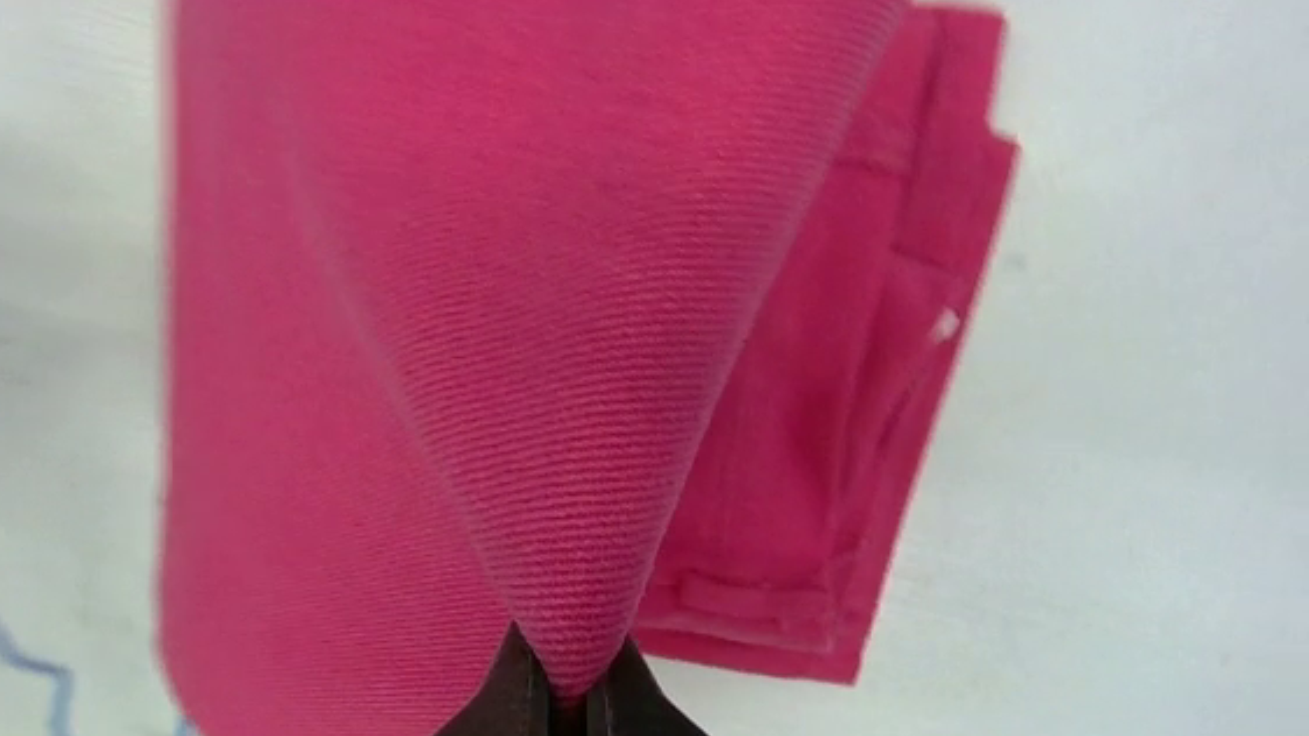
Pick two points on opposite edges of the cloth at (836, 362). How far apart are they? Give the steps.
Physical span ≈ 23.3 cm
Opposite edges: (740, 666), (950, 7)
Span in the image = √((950 − 740)² + (666 − 7)²) = 692 px
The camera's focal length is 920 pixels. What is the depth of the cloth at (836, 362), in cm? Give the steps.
Depth = focal length × physical span ÷ span in the image = 920 × 23.3 ÷ 692 = 31.0 cm
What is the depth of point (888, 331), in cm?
30.8
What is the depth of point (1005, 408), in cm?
32.3
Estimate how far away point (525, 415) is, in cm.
13.2
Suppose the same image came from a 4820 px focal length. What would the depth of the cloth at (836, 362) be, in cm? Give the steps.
Depth = focal length × physical span ÷ span in the image = 4820 × 23.3 ÷ 692 = 162.3 cm
